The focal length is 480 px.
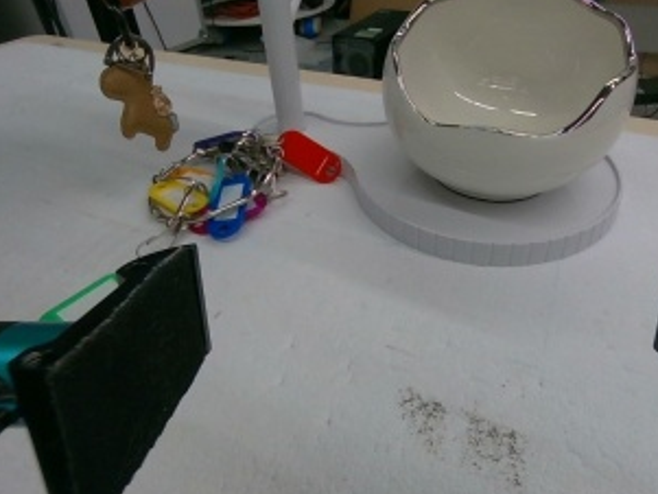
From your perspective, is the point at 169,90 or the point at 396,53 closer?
the point at 396,53

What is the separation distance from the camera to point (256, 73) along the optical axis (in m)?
0.495

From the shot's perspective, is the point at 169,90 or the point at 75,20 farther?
the point at 75,20

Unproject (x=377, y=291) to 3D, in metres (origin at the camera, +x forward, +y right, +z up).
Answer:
(0.238, 0.025, -0.022)

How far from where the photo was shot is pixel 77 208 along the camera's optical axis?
0.318m

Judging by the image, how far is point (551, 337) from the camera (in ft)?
0.673

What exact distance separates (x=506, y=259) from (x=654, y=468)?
0.114 meters

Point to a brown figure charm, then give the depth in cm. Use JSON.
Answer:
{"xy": [141, 106], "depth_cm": 29.8}

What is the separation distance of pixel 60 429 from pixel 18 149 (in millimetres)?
403

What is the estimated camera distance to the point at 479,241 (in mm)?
242

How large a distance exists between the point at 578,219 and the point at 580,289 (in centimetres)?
4.5

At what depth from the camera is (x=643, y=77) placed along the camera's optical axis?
185.1 centimetres

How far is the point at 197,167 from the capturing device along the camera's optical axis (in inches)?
13.46

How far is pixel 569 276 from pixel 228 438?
178 mm

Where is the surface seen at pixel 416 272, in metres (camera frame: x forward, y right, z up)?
(0.246, 0.046, -0.013)

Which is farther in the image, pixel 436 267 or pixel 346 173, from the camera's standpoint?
pixel 346 173

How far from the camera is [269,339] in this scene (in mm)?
221

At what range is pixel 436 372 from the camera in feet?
0.649
